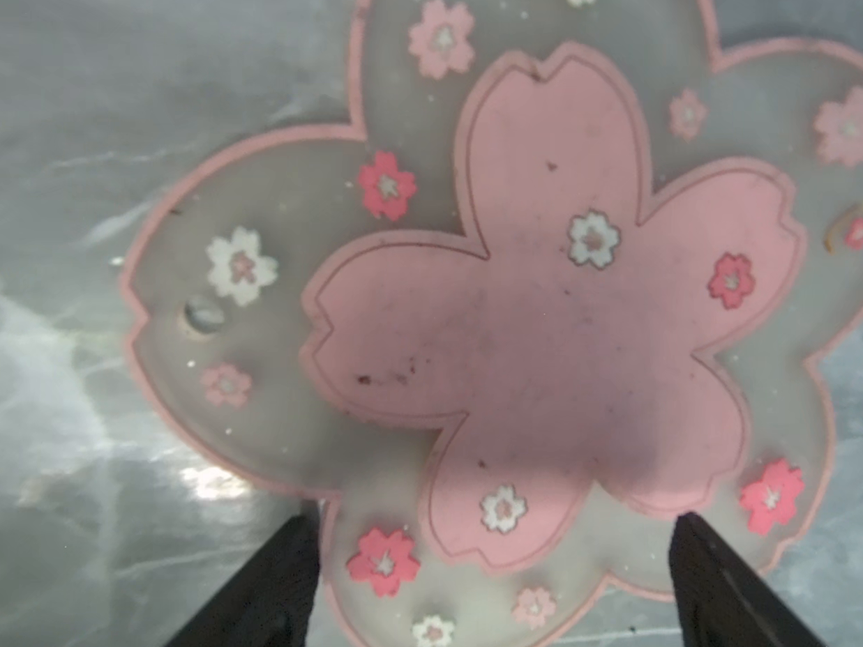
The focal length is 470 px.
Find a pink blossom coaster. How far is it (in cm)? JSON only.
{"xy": [493, 308], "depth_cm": 9.1}
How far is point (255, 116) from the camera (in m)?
0.077
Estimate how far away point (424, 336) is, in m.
0.091
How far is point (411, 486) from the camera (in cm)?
9.8
